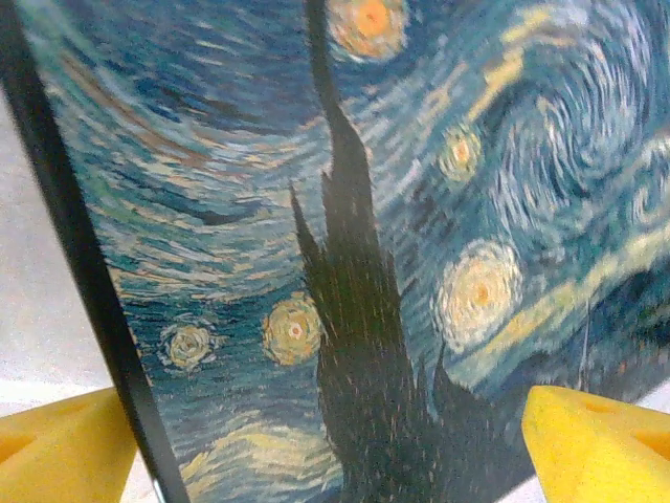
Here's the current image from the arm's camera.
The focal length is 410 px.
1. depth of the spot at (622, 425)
7.0 cm
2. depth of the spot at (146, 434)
8.6 cm
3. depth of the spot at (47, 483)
6.5 cm
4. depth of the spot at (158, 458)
8.8 cm
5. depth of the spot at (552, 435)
8.3 cm
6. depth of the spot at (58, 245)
13.6 cm
